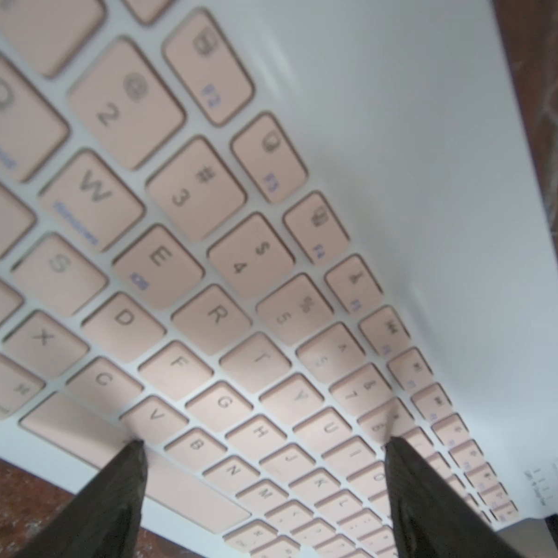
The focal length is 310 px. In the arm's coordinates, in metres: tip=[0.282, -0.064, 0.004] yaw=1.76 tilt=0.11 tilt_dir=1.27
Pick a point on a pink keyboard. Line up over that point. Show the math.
Pink keyboard: at (171, 307)
Spot straight below the gripper: (264, 450)
Offset right in the image ≈ -0.021 m
Offset up in the image ≈ 0.051 m
Image right, in the arm's axes = (cos(yaw), sin(yaw)) = (cos(1.76), sin(1.76)) = (-0.188, 0.982)
Image up, in the arm's axes = (-sin(yaw), cos(yaw)) = (-0.982, -0.188)
Move = offset right × image right + offset up × image up = -0.021 × (-0.188, 0.982) + 0.051 × (-0.982, -0.188) = (-0.046, -0.030) m
New position = tip + move = (0.282, -0.064) + (-0.046, -0.030) = (0.236, -0.094) m
Length of the move = √((-0.046)² + (-0.030)²) = 0.055 m
Lined up before the move (within 0.02 m)? 0.055 ≥ 0.02, so no
